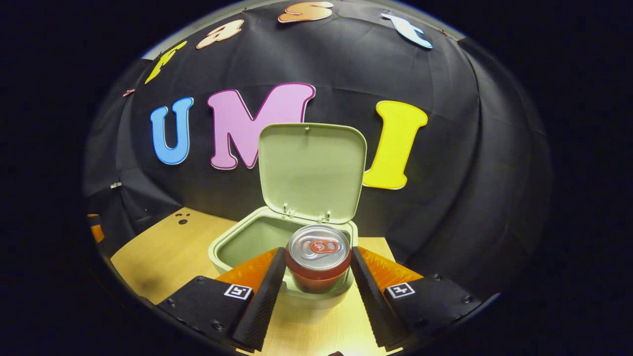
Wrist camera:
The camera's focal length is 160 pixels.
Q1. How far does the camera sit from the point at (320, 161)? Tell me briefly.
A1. The camera is separated from the point at (320, 161) by 269 mm.

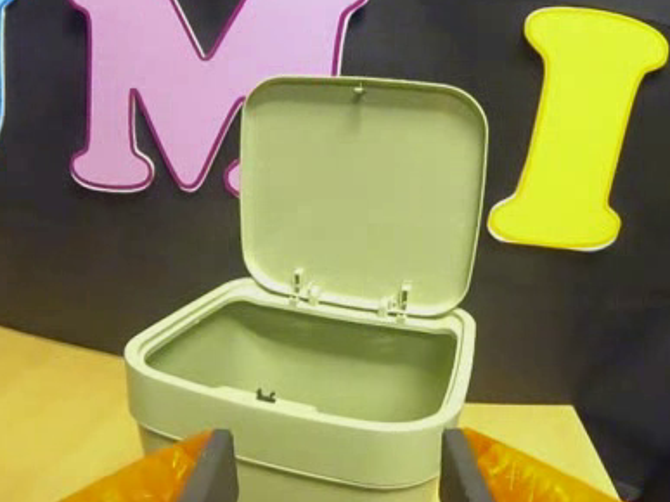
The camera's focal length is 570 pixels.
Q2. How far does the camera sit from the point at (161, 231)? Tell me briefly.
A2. The camera is separated from the point at (161, 231) by 667 mm.

